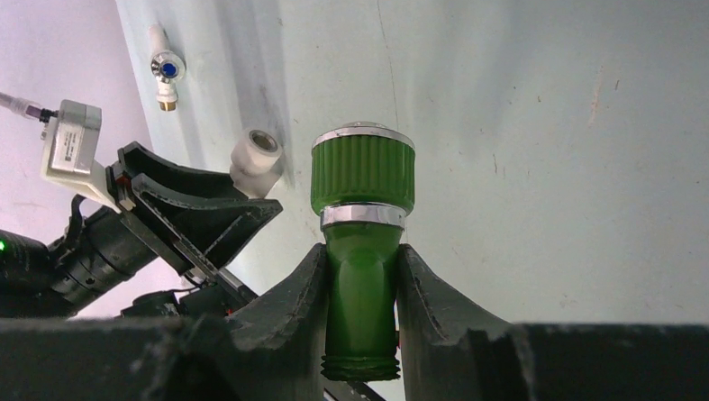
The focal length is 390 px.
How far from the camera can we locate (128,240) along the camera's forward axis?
304 millimetres

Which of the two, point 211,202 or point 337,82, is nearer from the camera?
point 337,82

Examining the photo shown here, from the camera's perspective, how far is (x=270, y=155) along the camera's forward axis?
357 mm

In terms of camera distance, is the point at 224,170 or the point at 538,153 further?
the point at 224,170

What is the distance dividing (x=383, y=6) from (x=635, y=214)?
169 mm

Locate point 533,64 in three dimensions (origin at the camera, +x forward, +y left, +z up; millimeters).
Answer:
(167, -79, 60)

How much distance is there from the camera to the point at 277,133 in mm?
363

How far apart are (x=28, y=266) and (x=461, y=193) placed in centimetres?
28.8

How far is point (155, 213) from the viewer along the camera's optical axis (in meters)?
0.285

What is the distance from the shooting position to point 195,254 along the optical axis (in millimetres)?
308

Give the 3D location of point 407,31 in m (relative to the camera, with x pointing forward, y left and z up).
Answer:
(0.215, -0.030, 0.094)

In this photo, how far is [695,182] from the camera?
0.134 m

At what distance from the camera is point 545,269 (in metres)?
0.190

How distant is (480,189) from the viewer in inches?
8.15

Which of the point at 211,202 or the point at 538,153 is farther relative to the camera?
the point at 211,202

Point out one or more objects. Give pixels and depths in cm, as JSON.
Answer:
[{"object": "bright green faucet", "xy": [362, 257], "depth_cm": 11.9}]

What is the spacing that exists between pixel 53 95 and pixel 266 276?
0.541 m
